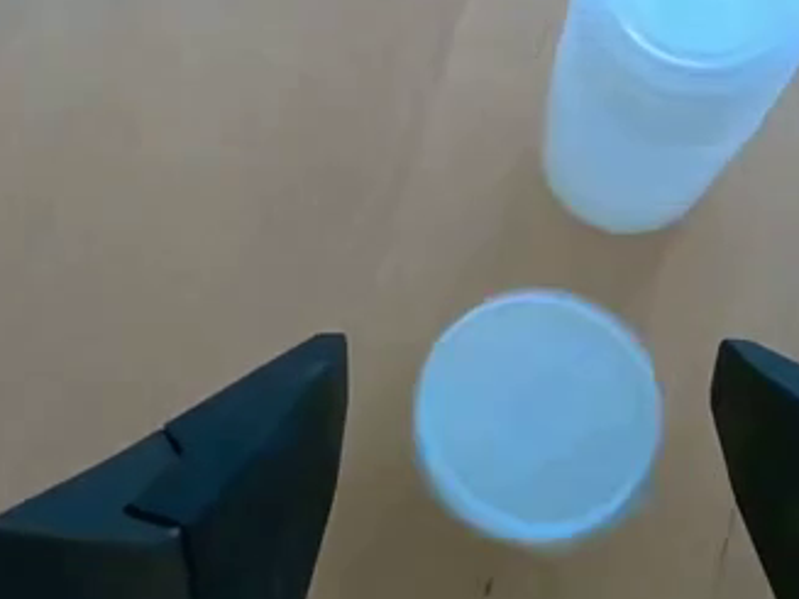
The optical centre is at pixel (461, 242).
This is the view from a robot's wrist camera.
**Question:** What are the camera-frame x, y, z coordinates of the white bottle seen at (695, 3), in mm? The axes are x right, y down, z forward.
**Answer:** (29, -30, 98)

